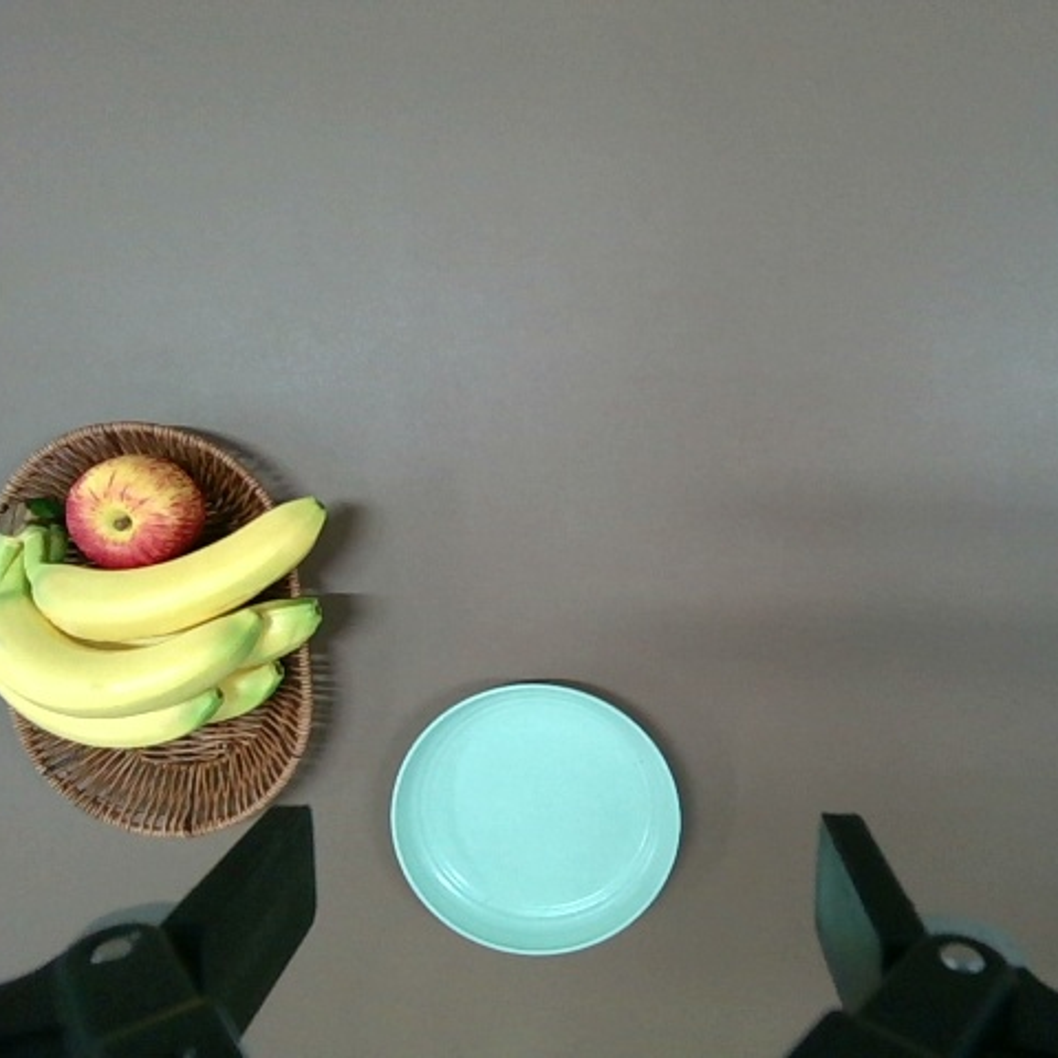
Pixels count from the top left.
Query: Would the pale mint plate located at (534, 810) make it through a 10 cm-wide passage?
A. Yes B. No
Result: B
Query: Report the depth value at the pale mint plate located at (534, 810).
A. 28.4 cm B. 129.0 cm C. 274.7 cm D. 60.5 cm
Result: D
